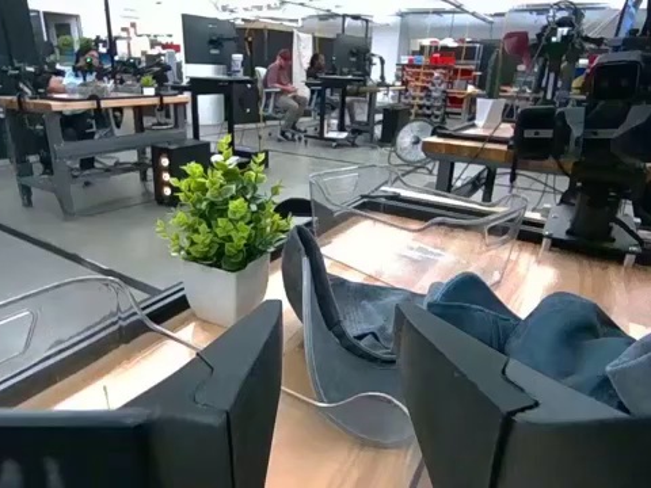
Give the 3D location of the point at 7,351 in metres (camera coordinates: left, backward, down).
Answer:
(1.320, -1.746, 0.447)

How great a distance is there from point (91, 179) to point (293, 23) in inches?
113.52

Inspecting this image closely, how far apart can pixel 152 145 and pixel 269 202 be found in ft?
11.40

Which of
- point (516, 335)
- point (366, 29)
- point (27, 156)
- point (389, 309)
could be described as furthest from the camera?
point (366, 29)

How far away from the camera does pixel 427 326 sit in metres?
0.09

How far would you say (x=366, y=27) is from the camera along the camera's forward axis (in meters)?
4.93

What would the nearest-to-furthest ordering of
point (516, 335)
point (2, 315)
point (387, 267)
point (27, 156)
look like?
1. point (516, 335)
2. point (387, 267)
3. point (2, 315)
4. point (27, 156)

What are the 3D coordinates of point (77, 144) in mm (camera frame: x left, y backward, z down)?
(1814, -3128, -730)

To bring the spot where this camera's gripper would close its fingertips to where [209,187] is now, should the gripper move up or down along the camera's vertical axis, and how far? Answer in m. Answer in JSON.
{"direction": "up", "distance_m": 0.071}

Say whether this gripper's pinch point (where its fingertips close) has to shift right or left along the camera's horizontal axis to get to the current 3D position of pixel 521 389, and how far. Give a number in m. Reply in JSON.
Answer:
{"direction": "right", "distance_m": 0.024}

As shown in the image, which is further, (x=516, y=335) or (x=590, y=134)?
(x=590, y=134)

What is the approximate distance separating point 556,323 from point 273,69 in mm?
5127

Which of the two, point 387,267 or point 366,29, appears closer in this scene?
point 387,267

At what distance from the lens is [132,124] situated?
3.61 m

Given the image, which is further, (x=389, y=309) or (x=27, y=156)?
(x=27, y=156)

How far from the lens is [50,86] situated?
9.863 feet

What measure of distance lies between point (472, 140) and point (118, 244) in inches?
86.77

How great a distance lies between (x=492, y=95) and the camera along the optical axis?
2.38 meters

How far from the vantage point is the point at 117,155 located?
373.1 cm

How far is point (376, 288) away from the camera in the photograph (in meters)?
0.52

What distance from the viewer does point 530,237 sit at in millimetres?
737

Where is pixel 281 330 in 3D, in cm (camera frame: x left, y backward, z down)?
(1.0, -9.4, 1.8)

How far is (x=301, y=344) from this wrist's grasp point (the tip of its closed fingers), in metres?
0.33

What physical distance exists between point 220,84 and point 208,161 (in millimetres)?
877

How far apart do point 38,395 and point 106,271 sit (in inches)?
91.07

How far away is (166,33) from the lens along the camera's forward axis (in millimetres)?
4223

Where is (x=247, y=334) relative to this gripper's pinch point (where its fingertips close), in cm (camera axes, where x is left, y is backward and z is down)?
(2.0, 2.7, -0.3)
